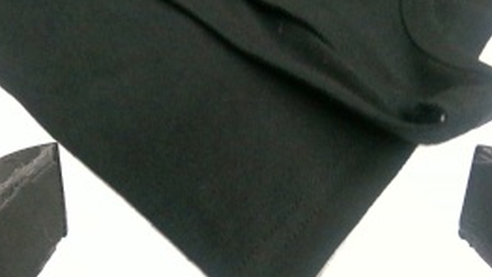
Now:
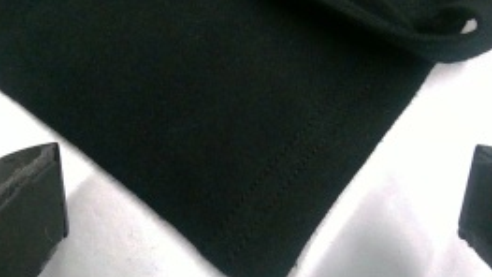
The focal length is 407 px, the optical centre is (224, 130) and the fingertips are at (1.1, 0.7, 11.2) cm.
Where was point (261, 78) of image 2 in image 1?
[274, 148]
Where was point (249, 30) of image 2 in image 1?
[265, 109]
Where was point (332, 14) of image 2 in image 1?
[333, 99]
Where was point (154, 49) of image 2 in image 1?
[188, 120]
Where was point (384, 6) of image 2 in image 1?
[376, 96]
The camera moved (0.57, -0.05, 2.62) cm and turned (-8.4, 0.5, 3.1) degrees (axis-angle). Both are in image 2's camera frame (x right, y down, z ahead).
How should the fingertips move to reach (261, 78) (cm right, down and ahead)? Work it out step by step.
Match in image 1: (274, 148)
Lens distortion: small
With the camera's turn undone = (274, 148) rotated by (8.4, -0.5, -3.1) degrees = (270, 86)
Shift in x = 270 − 261 = 9 px, too small to triangulate
Depth by eye ≈ 11.9 cm
Right of the camera = (x − centre x) × depth ÷ focal length = (261 − 224) × 11.9 ÷ 407 = 1.1 cm
Down from the camera = (y − centre y) × depth ÷ focal length = (78 − 130) × 11.9 ÷ 407 = -1.5 cm
From the fingertips = (right, down, depth) − fingertips = (1.1, -1.5, 11.9) − (1.1, 0.7, 11.2) = (0.0, -2.2, 0.7) cm
Is that point where the fingertips would close? no
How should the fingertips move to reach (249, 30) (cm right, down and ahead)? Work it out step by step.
Match in image 1: (265, 109)
Lens distortion: small
With the camera's turn undone = (265, 109) rotated by (8.4, -0.5, -3.1) degrees = (259, 46)
Shift in y = 46 − 30 = 16 px
Pixels from centre = 46 − 130 = -84 px
Depth = (focal length × move down − pixels from centre × move ahead) ÷ shift = (407 × (-0.05) − (-84) × 2.62) ÷ 16 = (-20.35 − (-220.08)) ÷ 16 = 199.73 ÷ 16 = 12.5 cm
Right of the camera = (x − centre x) × depth ÷ focal length = (249 − 224) × 12.5 ÷ 407 = 0.8 cm
Down from the camera = (y − centre y) × depth ÷ focal length = (30 − 130) × 12.5 ÷ 407 = -3.1 cm
From the fingertips = (right, down, depth) − fingertips = (0.8, -3.1, 12.5) − (1.1, 0.7, 11.2) = (-0.3, -3.8, 1.3) cm
Is that point where the fingertips would close? no
